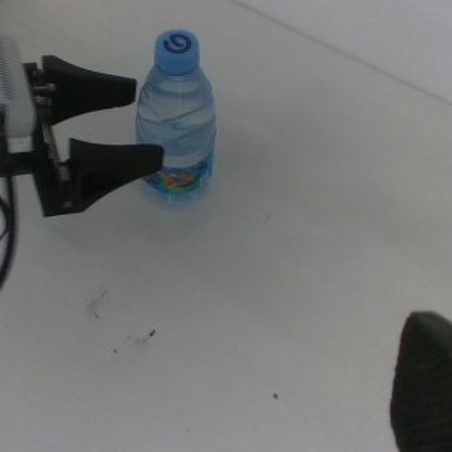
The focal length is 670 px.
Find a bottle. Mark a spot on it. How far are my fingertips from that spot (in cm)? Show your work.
Where the fingertips would meet: at (185, 368), depth: about 11.9 cm
Bottle: at (178, 124), depth: about 49.6 cm
Forward = object depth - fingertip depth = 49.6 - 11.9 = 37.7 cm
Right of the fingertips: about 1.8 cm
Down from the fingertips: about -7.8 cm
Total distance = sqrt(forward^2 + right^2 + down^2) = sqrt(37.7^2 + 1.8^2 + (-7.8)^2) = 38.5 cm
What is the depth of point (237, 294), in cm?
52.8
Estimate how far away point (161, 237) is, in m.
0.558
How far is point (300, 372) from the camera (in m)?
0.492
